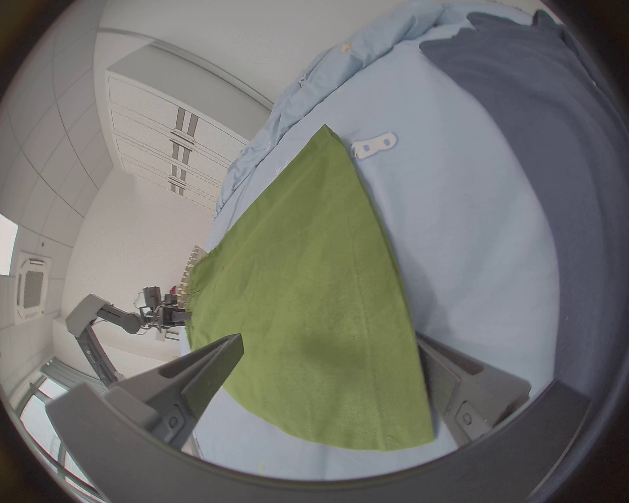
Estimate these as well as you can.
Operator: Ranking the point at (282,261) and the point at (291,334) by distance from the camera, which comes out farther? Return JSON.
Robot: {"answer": "point at (282,261)"}
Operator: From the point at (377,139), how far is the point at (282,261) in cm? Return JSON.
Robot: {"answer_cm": 14.9}
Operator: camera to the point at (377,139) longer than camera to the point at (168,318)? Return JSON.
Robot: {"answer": false}
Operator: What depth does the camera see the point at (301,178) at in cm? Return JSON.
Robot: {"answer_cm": 18.6}
